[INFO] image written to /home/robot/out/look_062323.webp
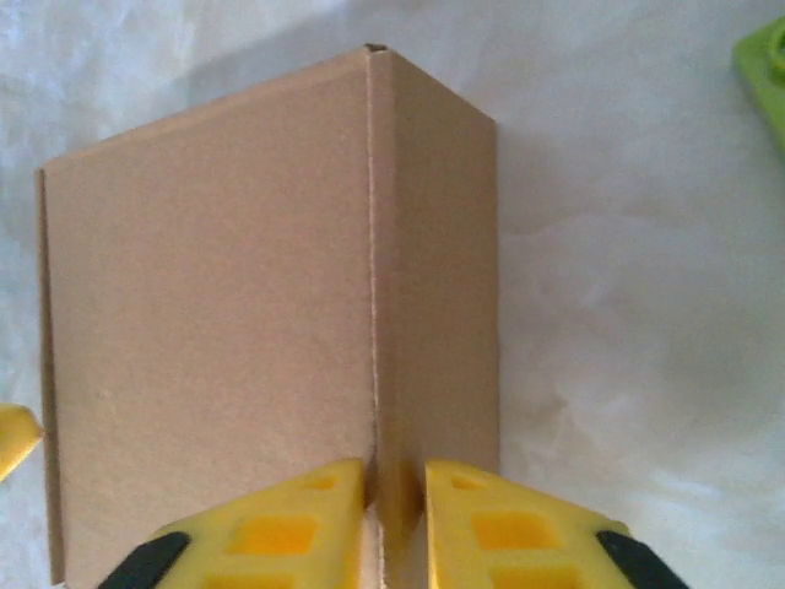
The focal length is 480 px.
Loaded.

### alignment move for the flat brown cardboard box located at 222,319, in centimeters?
left: 4.0 and up: 1.9

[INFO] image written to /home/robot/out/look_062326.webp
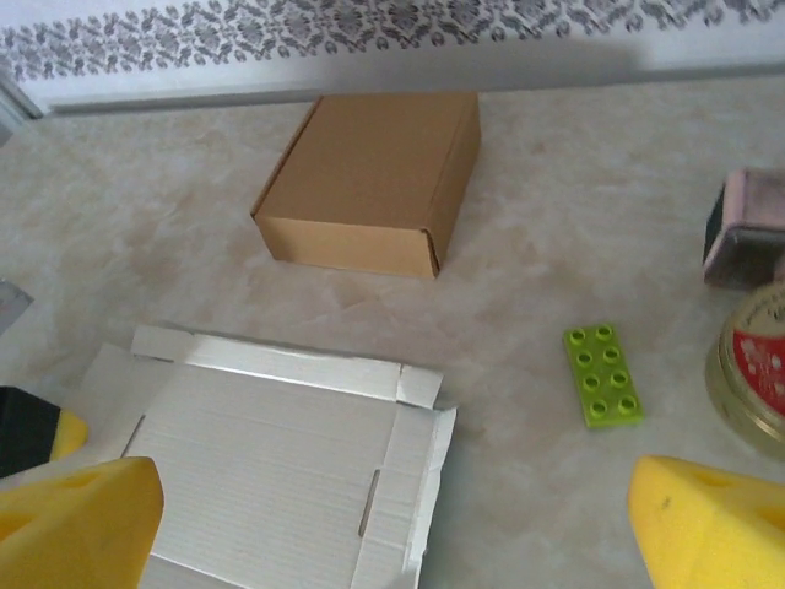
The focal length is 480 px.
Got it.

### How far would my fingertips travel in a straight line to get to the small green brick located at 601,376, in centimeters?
23.3

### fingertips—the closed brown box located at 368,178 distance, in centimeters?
31.3

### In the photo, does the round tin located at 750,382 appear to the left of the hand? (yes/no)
no

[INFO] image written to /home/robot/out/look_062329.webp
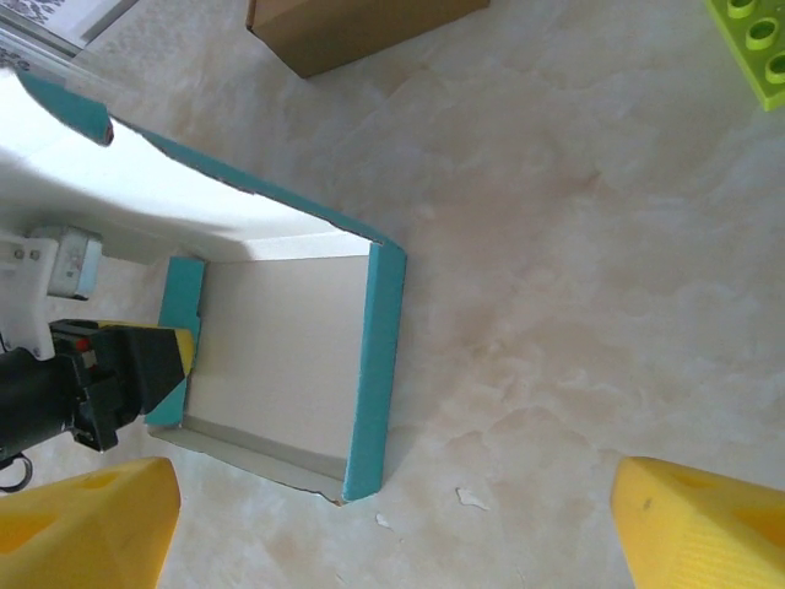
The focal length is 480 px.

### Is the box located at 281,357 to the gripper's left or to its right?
left

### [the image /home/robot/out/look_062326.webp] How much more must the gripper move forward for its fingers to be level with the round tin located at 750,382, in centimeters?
13.1

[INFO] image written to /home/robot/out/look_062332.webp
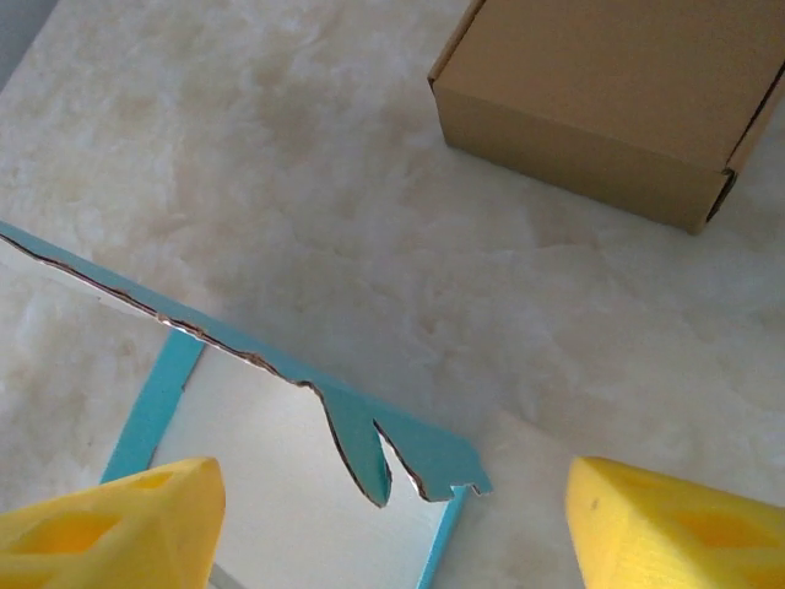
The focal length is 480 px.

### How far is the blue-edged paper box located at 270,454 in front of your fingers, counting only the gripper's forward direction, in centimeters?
14.8

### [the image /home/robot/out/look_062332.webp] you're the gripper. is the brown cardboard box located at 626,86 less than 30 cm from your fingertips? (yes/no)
yes

